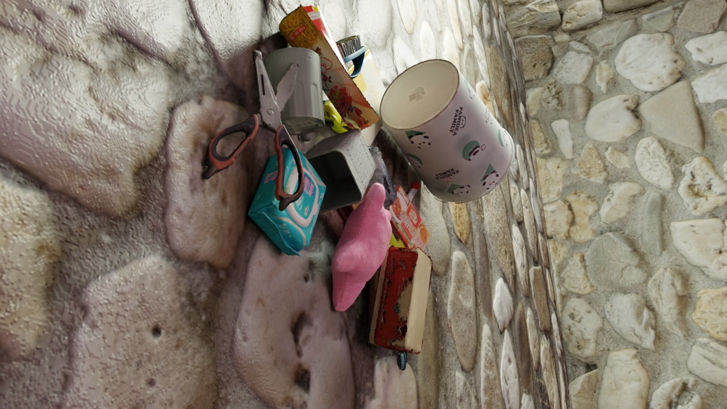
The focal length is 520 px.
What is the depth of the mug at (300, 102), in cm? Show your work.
Edges: (280, 48), (308, 140)
True size ≈ 14.2 cm
Size in the image = √((308 − 280)² + (140 − 48)²) = 96 px
Depth = focal length × true size / size in the image = 520 × 14.2 / 96 = 76.9 cm
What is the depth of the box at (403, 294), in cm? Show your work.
Edges: (406, 247), (394, 350)
True size ≈ 17.1 cm
Size in the image = √((406 − 394)² + (350 − 247)²) = 104 px
Depth = focal length × true size / size in the image = 520 × 17.1 / 104 = 85.5 cm
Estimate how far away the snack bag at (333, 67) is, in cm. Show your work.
Edges: (292, 11), (369, 126)
True size ≈ 22.1 cm
Size in the image = √((369 − 292)² + (126 − 11)²) = 138 px
Depth = focal length × true size / size in the image = 520 × 22.1 / 138 = 83.3 cm
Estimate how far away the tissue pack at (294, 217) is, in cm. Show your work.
Edges: (305, 157), (272, 242)
True size ≈ 12.5 cm
Size in the image = √((305 − 272)² + (242 − 157)²) = 91 px
Depth = focal length × true size / size in the image = 520 × 12.5 / 91 = 71.4 cm
